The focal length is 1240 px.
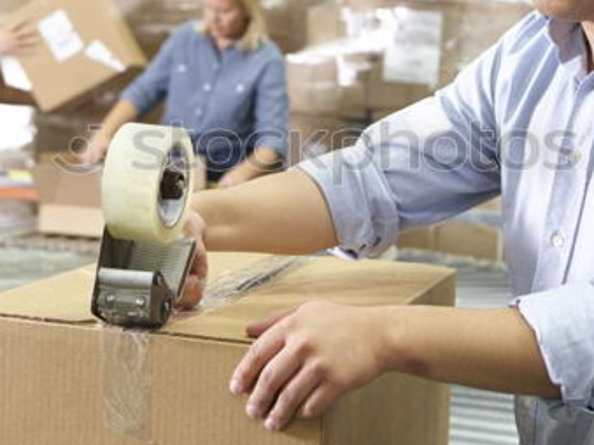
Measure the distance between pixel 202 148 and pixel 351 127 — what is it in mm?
656

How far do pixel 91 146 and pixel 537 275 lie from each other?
2737mm

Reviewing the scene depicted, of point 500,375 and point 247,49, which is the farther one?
point 247,49

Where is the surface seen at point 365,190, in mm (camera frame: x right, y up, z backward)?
(85, 40, -1535)

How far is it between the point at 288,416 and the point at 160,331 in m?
0.15

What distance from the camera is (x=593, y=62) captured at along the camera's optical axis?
1.38 m

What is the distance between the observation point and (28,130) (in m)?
5.06

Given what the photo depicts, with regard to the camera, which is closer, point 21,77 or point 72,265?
point 72,265

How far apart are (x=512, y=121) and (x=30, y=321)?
0.62 m

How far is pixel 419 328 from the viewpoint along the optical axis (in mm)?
1080

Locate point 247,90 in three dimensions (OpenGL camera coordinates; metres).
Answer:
(-0.15, 0.41, -3.82)

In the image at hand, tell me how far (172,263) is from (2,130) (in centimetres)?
408

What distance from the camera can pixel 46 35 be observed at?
422cm

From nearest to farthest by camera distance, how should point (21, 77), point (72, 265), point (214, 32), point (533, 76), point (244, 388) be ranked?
point (244, 388)
point (533, 76)
point (72, 265)
point (214, 32)
point (21, 77)

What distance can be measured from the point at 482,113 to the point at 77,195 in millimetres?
2407

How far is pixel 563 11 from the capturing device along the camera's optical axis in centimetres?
128

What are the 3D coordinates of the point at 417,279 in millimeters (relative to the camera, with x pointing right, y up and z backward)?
(138, -65, -1418)

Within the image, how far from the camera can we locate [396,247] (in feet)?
11.9

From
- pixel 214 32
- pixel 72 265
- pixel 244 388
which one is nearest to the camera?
pixel 244 388

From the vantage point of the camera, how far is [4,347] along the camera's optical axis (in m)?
1.17

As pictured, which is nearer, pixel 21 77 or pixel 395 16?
pixel 395 16

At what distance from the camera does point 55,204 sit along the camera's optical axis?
3.81m

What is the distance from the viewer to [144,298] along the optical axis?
3.67 ft
